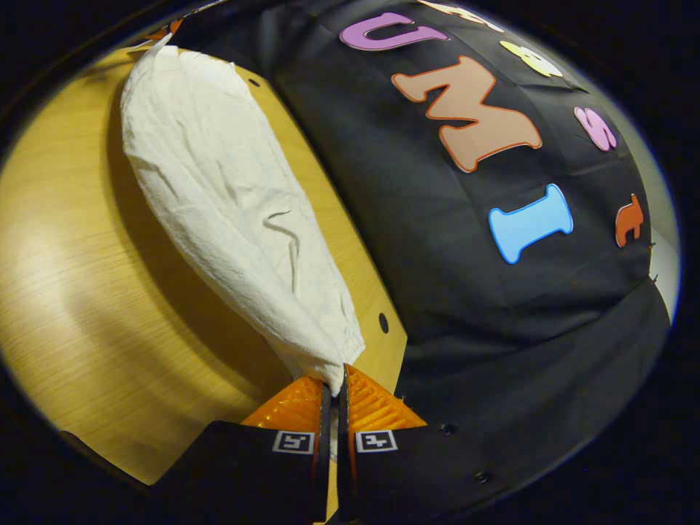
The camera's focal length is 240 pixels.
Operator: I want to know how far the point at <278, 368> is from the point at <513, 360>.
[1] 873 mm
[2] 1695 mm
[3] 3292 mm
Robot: [1]
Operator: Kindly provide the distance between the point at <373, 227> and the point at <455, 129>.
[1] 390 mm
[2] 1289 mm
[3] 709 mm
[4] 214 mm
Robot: [1]
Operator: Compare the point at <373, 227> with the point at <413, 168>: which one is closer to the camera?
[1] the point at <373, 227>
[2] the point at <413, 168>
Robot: [2]
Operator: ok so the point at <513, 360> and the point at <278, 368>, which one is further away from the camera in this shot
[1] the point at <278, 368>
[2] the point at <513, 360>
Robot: [2]
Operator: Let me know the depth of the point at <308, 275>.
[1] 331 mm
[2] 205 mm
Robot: [1]
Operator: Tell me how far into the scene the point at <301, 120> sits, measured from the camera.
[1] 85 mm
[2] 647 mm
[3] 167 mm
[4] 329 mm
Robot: [2]
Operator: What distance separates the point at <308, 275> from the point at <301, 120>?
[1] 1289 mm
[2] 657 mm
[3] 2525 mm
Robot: [2]
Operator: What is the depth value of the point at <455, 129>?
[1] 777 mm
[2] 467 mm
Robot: [2]
